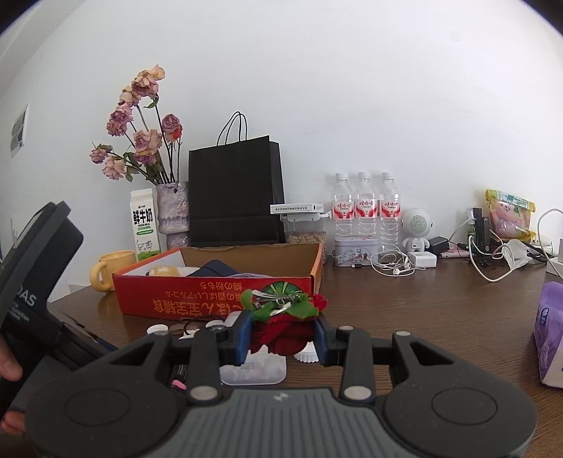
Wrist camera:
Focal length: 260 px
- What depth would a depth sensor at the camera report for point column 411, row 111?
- Approximately 59.9 cm
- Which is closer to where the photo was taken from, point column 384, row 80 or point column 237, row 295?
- Point column 237, row 295
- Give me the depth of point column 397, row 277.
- Approximately 48.6 cm
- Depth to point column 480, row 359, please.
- Approximately 20.0 cm
